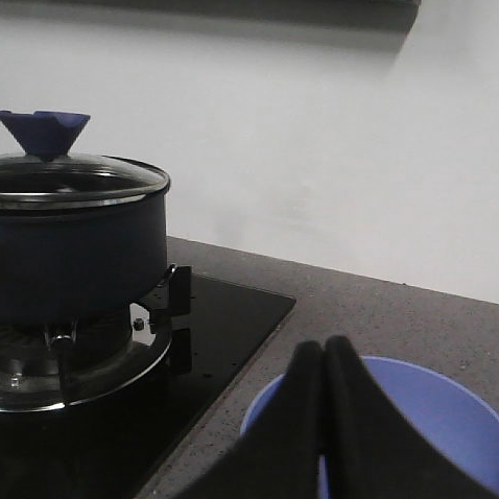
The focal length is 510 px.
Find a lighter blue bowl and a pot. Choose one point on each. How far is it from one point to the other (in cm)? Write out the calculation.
Lighter blue bowl: pixel (453, 420), depth: about 31.8 cm
Pot: pixel (77, 248), depth: about 33.5 cm
Gap in the image plane: about 26.3 cm
Depth gap = 33.5 - 31.8 = 1.7 cm
Distance = sqrt(gap in the image plane^2 + depth gap^2) = sqrt(26.3^2 + 1.7^2) = 26.4 cm
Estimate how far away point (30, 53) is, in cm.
68.4
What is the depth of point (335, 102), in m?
0.58
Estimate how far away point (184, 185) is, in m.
0.68
